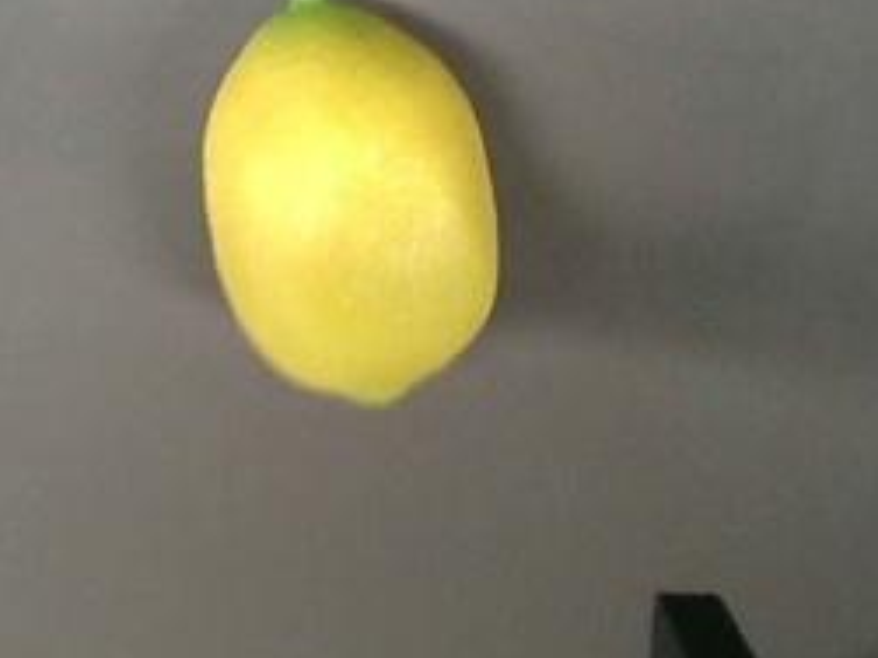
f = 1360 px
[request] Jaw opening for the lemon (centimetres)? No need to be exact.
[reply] 6 cm
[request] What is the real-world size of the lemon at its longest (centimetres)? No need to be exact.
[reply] 9 cm
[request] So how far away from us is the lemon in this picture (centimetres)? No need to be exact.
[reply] 27 cm
